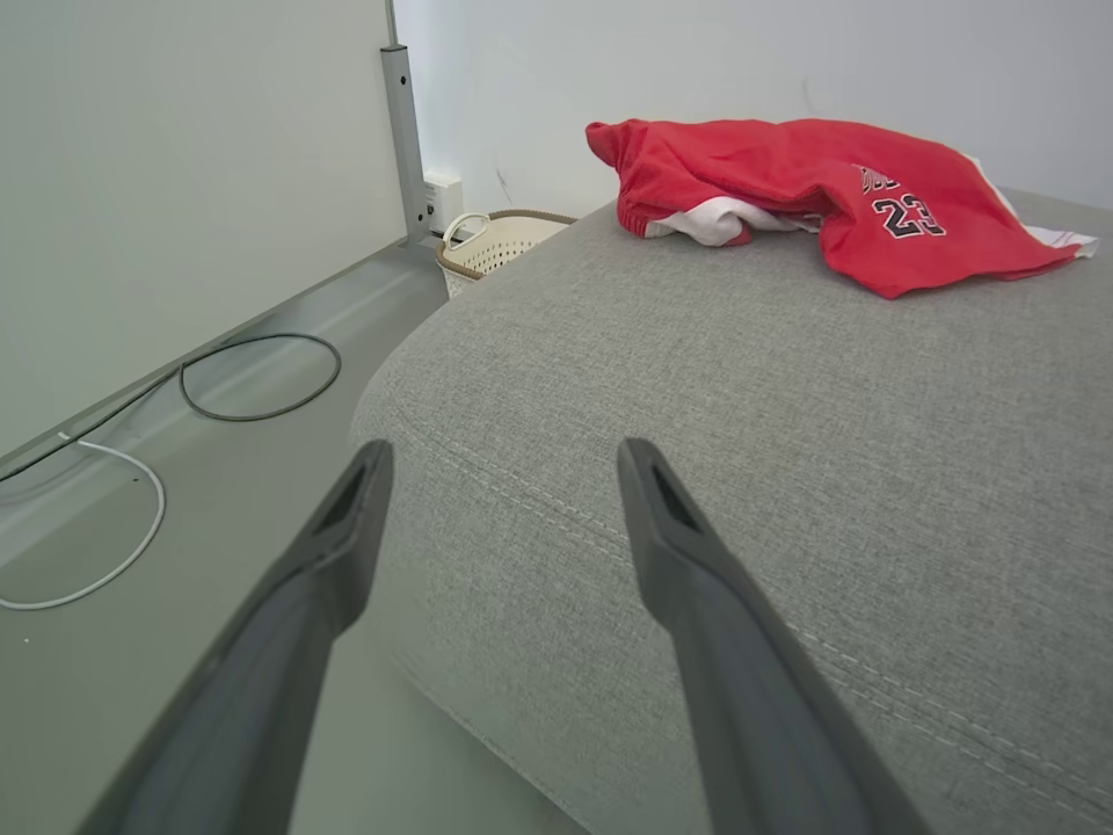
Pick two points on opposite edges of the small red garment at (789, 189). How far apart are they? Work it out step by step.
True size ≈ 26.4 cm
Endpoints: (588, 139), (1070, 259)
Size in pixels = √((1070 − 588)² + (259 − 139)²) = 497 px
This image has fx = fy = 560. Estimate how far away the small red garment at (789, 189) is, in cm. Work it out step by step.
Distance = focal length × true size ÷ size in pixels = 560 × 26.4 ÷ 497 = 29.7 cm
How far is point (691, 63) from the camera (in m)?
0.639
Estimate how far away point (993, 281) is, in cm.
26.0
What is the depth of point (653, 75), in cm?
67.2
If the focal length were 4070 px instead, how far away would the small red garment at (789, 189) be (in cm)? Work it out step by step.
Distance = focal length × true size ÷ size in pixels = 4070 × 26.4 ÷ 497 = 216.2 cm
